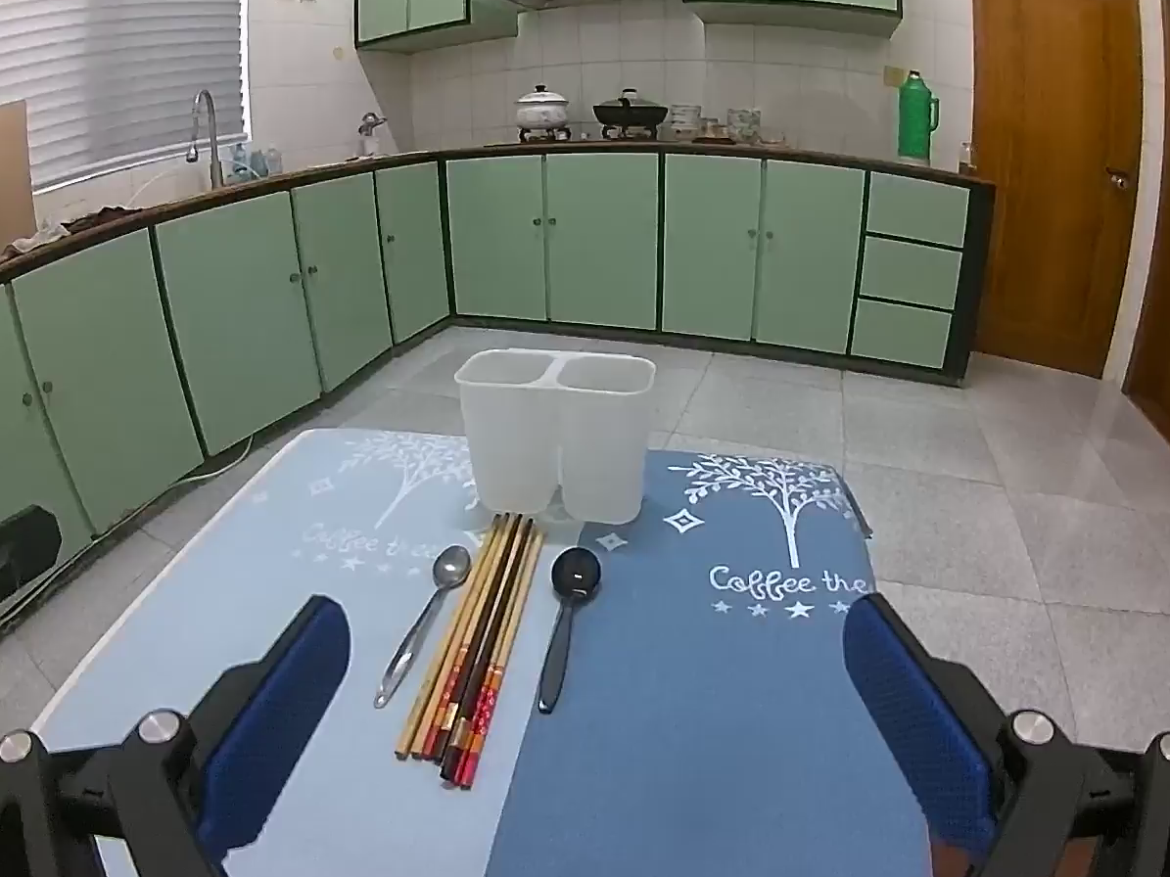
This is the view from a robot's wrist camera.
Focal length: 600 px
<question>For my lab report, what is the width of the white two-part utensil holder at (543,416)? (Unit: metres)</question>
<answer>0.142 metres</answer>
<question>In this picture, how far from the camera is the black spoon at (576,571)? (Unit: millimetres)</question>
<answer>419 millimetres</answer>
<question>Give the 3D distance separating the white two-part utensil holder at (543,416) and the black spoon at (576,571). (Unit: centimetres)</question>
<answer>11.8 centimetres</answer>
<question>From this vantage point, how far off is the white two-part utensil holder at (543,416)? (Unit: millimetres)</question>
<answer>452 millimetres</answer>
